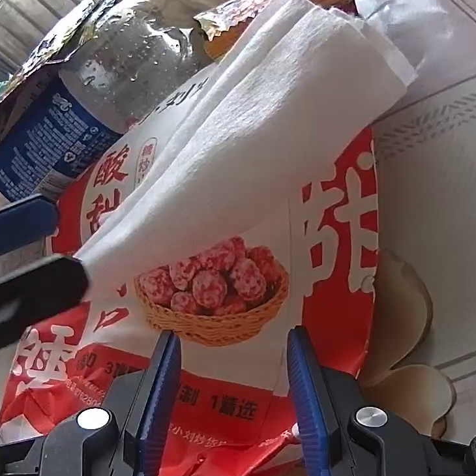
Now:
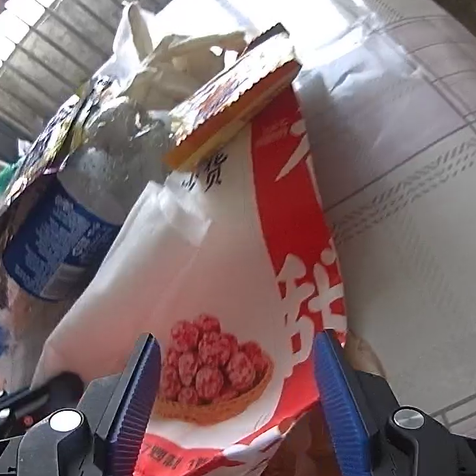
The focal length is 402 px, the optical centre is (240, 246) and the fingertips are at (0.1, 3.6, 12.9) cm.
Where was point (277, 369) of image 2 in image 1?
[294, 283]
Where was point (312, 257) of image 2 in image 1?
[345, 160]
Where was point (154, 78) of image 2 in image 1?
out of view
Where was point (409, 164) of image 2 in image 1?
[455, 90]
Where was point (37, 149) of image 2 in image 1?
[39, 51]
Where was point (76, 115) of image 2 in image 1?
[88, 15]
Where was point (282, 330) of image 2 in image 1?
[301, 238]
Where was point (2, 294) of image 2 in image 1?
out of view
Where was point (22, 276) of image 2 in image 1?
[6, 182]
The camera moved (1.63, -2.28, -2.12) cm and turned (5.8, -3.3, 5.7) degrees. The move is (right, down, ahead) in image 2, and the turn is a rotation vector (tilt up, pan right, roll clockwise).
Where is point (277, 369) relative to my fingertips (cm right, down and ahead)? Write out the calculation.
Match in image 1: (294, 283)
Lens distortion: small
Corrected for the turn = (294, 283) rotated by (-5.8, 3.3, -5.7) degrees = (324, 318)
Parallax in y = 318 - 369 = -51 px
Pixels from centre = 318 - 246 = 72 px
Depth = (focal length * move down - pixels from centre * move ahead) / parallax = (402 * (-2.28) - 72 * (-2.12)) / (-51) = (-916.56 - (-152.64)) / (-51) = -763.92 / (-51) = 15.0 cm
Right of the camera = (x - centre x) * depth / focal length = (277 - 240) * 15.0 / 402 = 1.4 cm
Down from the camera = (y - centre y) * depth / focal length = (369 - 246) * 15.0 / 402 = 4.6 cm
From the fingertips = (right, down, depth) - fingertips = (1.4, 4.6, 15.0) - (0.1, 3.6, 12.9) = (1.3, 1.0, 2.1) cm
Between the fingers? no
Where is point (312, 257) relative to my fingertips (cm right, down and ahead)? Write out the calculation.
Match in image 1: (345, 160)
Lens distortion: small
Corrected for the turn = (345, 160) rotated by (-5.8, 3.3, -5.7) degrees = (361, 190)
Parallax in y = 190 - 257 = -67 px
Pixels from centre = 190 - 246 = -56 px
Depth = (focal length * move down - pixels from centre * move ahead) / parallax = (402 * (-2.28) - (-56) * (-2.12)) / (-67) = (-916.56 - 118.72) / (-67) = -1035.28 / (-67) = 15.5 cm
Right of the camera = (x - centre x) * depth / focal length = (312 - 240) * 15.5 / 402 = 2.8 cm
Down from the camera = (y - centre y) * depth / focal length = (257 - 246) * 15.5 / 402 = 0.4 cm
From the fingertips = (right, down, depth) - fingertips = (2.8, 0.4, 15.5) - (0.1, 3.6, 12.9) = (2.7, -3.2, 2.6) cm
Between the fingers? no
